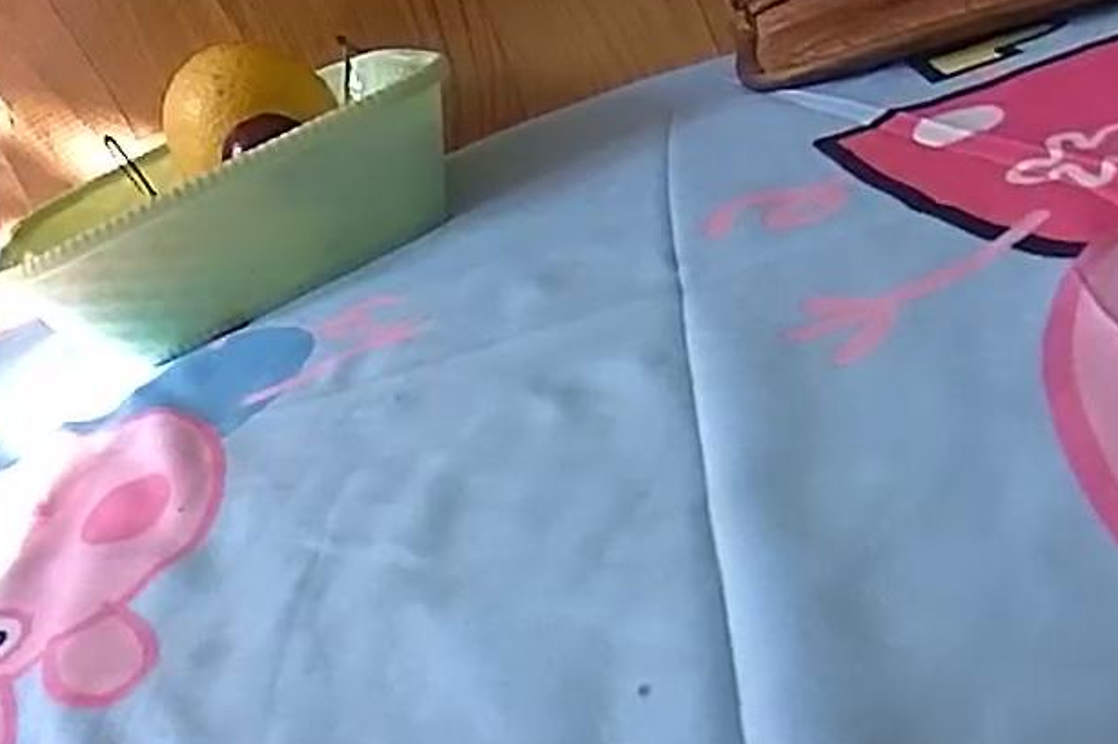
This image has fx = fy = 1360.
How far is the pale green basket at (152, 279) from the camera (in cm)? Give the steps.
True span ≈ 15.2 cm
Opposite edges: (35, 313), (442, 118)
Span in the image = √((442 - 35)² + (313 - 118)²) = 451 px
Distance from the camera = focal length · true span / span in the image = 1360 · 15.2 / 451 = 45.8 cm
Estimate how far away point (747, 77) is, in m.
0.457
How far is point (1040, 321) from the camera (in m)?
0.237
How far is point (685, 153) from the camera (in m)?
0.405
